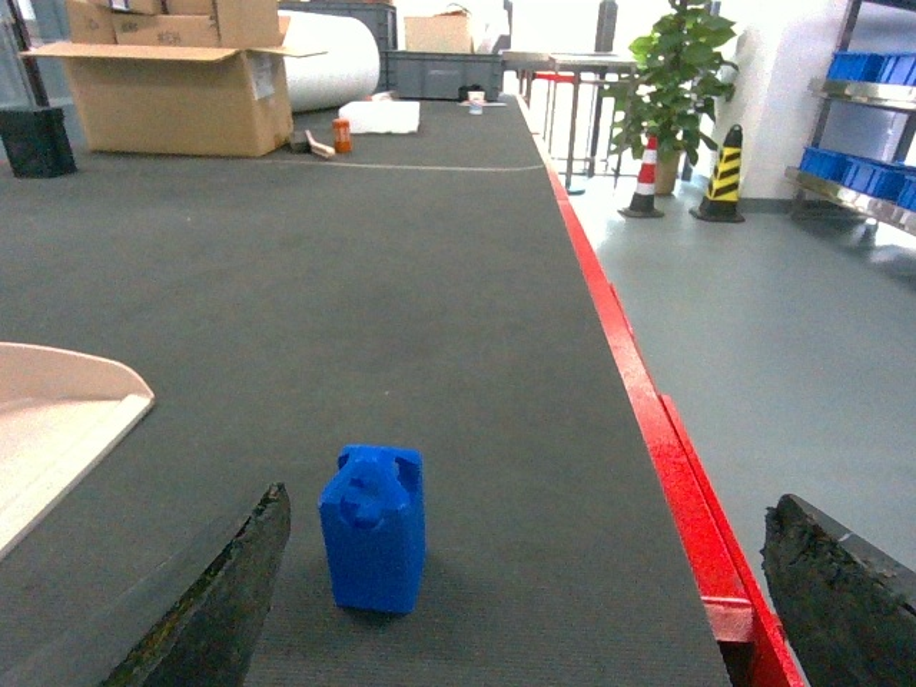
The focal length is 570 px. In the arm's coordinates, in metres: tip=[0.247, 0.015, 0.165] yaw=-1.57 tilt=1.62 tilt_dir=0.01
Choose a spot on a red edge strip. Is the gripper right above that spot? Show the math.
Red edge strip: pixel (726, 583)
Spot straight below the gripper: below the picture
Error right in the picture ≈ 0.145 m
Error up in the picture ≈ 0.161 m
Picture right, in the arm's axes = (cos(yaw), sin(yaw)) = (cos(-1.57), sin(-1.57)) = (0.001, -1.000)
Picture up, in the arm's axes = (-sin(yaw), cos(yaw)) = (1.000, 0.001)
Move = error right · picture right + error up · picture up = 0.145 · (0.001, -1.000) + 0.161 · (1.000, 0.001) = (0.161, -0.145) m
Target = tip + move = (0.247, 0.015) + (0.161, -0.145) = (0.408, -0.130) m
Distance to move = √(0.161² + (-0.145)²) = 0.217 m
Lined up (within 0.02 m)? 0.217 ≥ 0.02, so no
